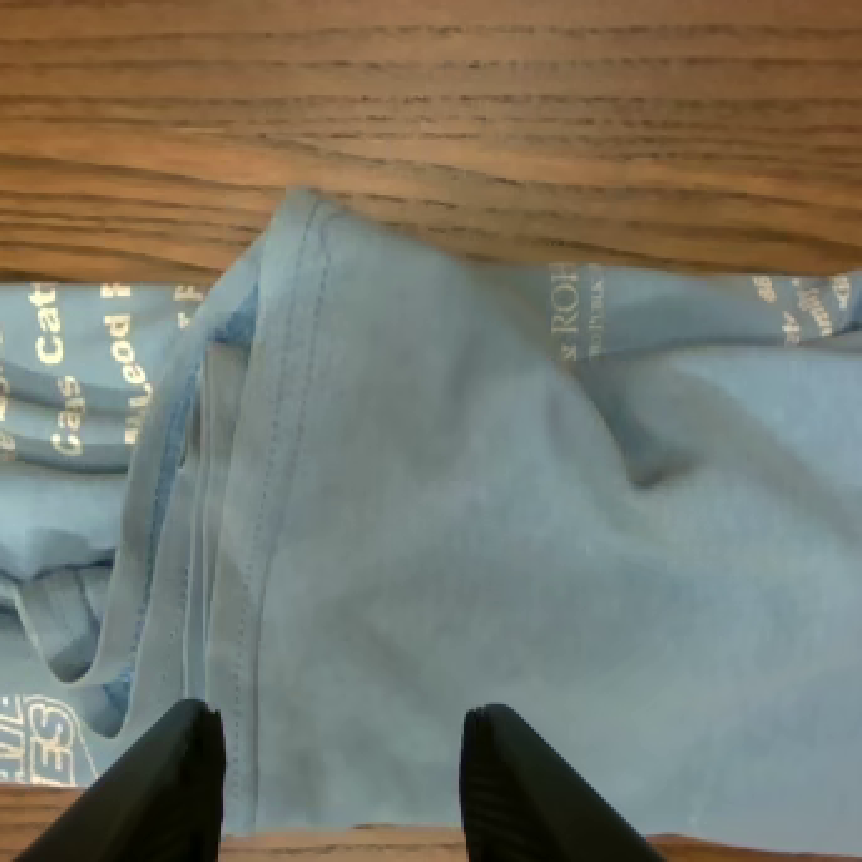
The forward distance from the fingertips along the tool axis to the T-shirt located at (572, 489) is 9.6 centimetres.
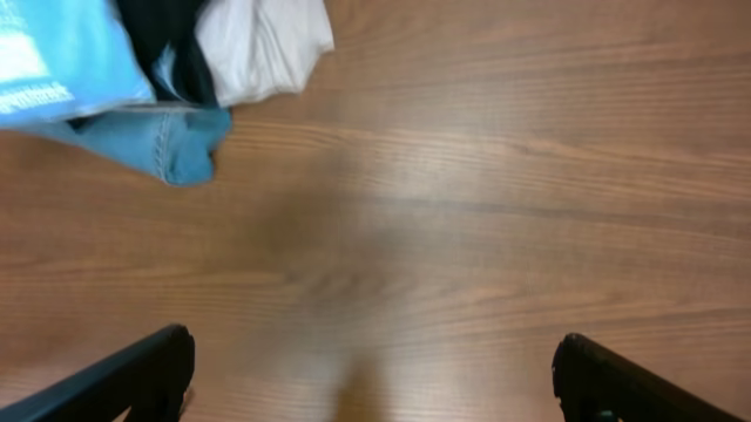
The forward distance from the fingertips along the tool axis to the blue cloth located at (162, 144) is 28.2 centimetres.
